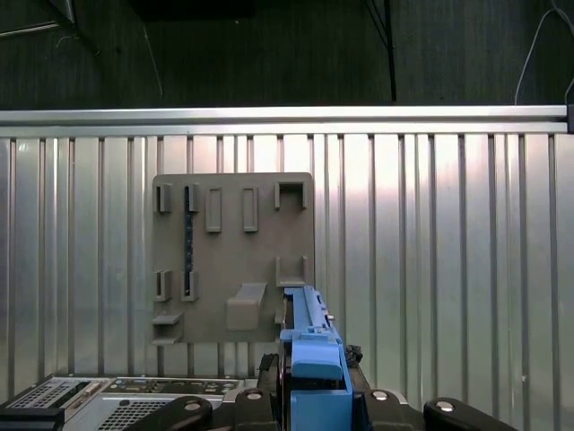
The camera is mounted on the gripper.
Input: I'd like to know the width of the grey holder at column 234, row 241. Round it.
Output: Around 8 inches
